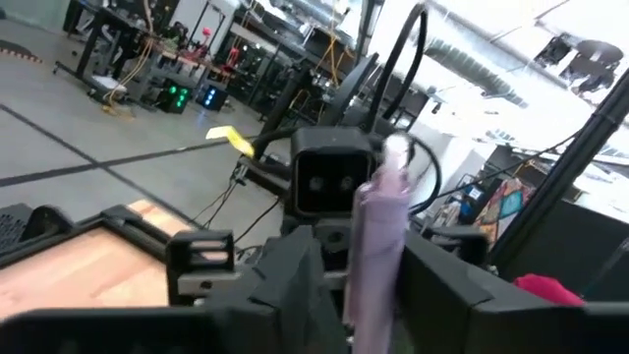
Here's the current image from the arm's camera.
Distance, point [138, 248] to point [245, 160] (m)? That's roughly 0.57 m.
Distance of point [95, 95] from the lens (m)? I'd say 3.71 m.
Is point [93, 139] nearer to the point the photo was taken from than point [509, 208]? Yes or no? yes
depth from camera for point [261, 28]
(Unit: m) 5.26 m.
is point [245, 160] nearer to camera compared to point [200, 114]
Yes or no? yes
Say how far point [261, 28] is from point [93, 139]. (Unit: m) Somewhere around 3.42 m.
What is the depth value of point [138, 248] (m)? Point [138, 248] sits about 0.66 m away.
